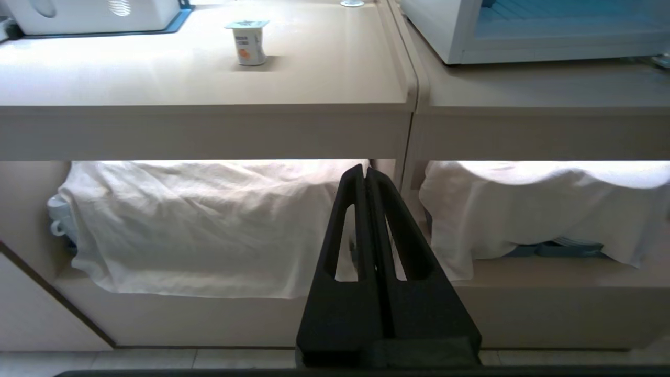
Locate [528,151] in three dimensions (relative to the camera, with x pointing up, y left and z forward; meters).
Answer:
(0.065, -0.301, 0.531)

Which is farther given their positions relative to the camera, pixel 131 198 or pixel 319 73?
pixel 131 198

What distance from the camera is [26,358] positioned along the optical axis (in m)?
1.098

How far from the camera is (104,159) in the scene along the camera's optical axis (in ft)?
1.806

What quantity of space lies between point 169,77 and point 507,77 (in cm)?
53.3

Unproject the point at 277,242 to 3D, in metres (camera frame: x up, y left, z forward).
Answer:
(-0.118, 0.139, 0.809)

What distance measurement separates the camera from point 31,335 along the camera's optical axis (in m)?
0.995

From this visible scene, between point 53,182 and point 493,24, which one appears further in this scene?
point 53,182

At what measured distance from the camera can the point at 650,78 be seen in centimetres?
52.5

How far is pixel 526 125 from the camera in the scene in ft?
1.624

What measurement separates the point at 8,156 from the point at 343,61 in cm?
56.4

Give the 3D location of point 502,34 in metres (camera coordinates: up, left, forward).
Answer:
(0.243, -0.256, 0.521)

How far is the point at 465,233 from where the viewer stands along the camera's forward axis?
2.653 feet

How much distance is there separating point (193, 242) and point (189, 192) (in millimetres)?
124

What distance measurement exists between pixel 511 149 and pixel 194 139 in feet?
1.603

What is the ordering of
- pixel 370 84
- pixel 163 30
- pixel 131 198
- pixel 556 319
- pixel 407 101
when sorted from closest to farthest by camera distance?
1. pixel 407 101
2. pixel 370 84
3. pixel 163 30
4. pixel 131 198
5. pixel 556 319

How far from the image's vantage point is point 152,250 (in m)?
0.844

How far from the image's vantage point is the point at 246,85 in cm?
51.5

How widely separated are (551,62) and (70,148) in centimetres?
79.3

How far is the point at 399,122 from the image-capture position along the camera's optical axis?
50.1 cm

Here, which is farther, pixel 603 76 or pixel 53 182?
pixel 53 182

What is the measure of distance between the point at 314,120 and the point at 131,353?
108.5 centimetres

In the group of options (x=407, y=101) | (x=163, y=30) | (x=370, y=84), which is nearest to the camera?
(x=407, y=101)
